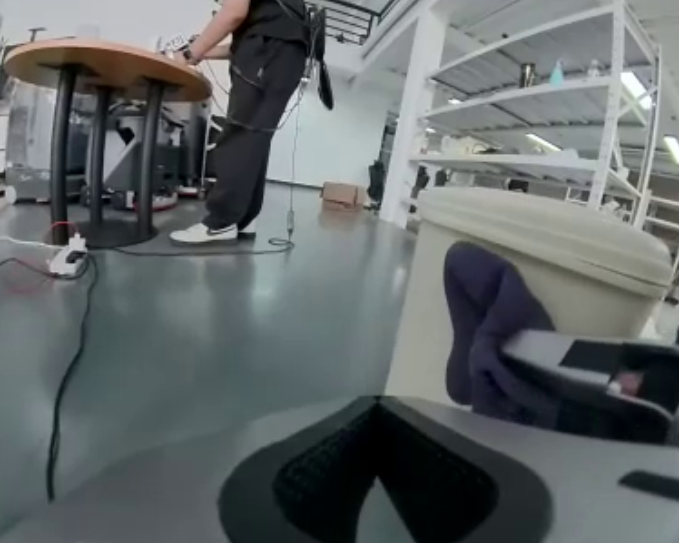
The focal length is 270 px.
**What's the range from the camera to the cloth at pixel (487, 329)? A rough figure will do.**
7 inches

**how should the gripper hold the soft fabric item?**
Pinch a thick fold of it firmly and lift it clear of the bin so it doesn't snag.

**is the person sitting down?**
No, they're standing.

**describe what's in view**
A dark purple cloth is at the gripper beside a lidded beige bin, with a person standing at a round wooden table and white shelving in the background of a workshop-like room.

